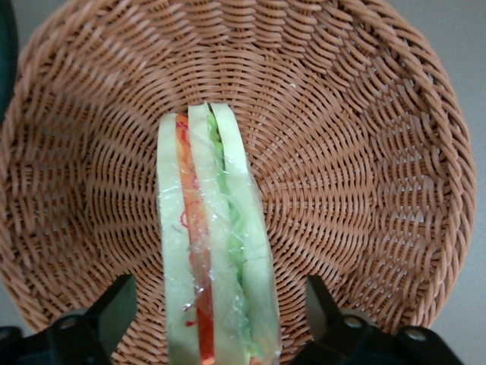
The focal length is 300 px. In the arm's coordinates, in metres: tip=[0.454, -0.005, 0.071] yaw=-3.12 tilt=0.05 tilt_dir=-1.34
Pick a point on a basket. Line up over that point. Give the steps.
Basket: pixel (339, 94)
Where the gripper would land: (223, 280)
Offset right in the image ≈ 0.078 m
Offset up in the image ≈ 0.109 m
Image right, in the arm's axes = (cos(yaw), sin(yaw)) = (cos(-3.12), sin(-3.12)) = (-1.000, -0.022)
Image up, in the arm's axes = (-sin(yaw), cos(yaw)) = (0.022, -1.000)
Move = offset right * image right + offset up * image up = 0.078 * (-1.000, -0.022) + 0.109 * (0.022, -1.000) = (-0.076, -0.111) m
New position = tip + move = (0.454, -0.005) + (-0.076, -0.111) = (0.378, -0.116) m
Length of the move = sqrt((-0.076)^2 + (-0.111)^2) = 0.135 m
Already lined up (within 0.02 m)? 0.135 >= 0.02, so no
